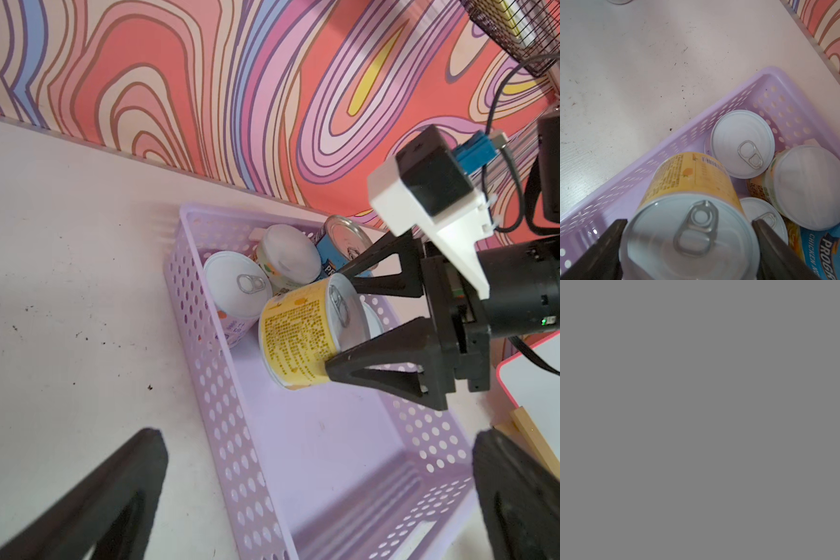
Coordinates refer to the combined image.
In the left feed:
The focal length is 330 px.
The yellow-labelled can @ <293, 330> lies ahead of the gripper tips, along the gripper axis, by 133 millimeters.
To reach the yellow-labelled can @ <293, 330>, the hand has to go left.
